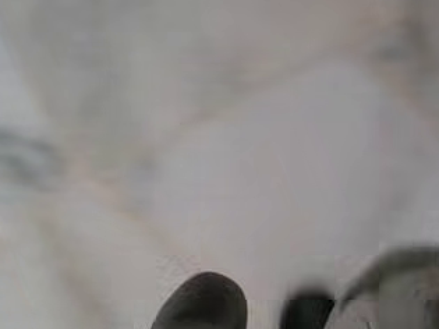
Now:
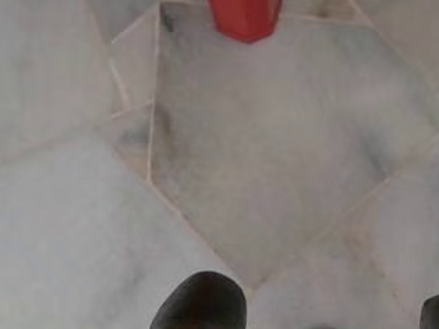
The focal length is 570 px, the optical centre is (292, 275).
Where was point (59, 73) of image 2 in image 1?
out of view
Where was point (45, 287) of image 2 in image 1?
[308, 214]
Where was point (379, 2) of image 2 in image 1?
out of view
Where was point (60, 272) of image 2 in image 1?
[322, 197]
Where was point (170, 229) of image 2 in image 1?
[431, 146]
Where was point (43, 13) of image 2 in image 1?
out of view
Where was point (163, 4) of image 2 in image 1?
out of view
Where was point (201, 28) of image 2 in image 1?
out of view
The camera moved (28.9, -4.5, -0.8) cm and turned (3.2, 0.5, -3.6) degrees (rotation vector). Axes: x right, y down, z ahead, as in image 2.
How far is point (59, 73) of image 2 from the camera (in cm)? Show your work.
In image 1: out of view, so can't triangulate
Estimated depth ≈ 63.8 cm
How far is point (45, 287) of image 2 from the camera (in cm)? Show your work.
In image 1: (308, 214)
Lens distortion: small
Without the rotation = (308, 214) rotated by (-3.2, -0.5, 3.6) degrees = (306, 247)
Parallax in x = 306 − 45 = 261 px
Pixels from centre = 306 − 292 = 14 px
Depth = (focal length × move right − pixels from centre × move ahead) / parallax = (570 × 28.9 − 14 × (-0.8)) / 261 = (16473 − (-11.2)) / 261 = 16484.2 / 261 = 63.2 cm
